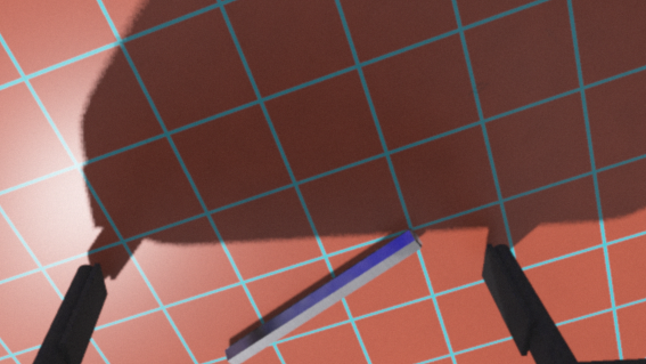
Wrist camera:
camera-to-point [274, 3] distance	11.0 centimeters
L/R of point [138, 97] w.r.t. gripper	left
the driver bit depth value	13.5 centimeters
lateral gap from the fingertips to the driver bit	0.8 centimeters to the right
Own-frame vertical gripper shift toward point [138, 97]	up
tool-frame up/down offset to the driver bit	0.8 centimeters down
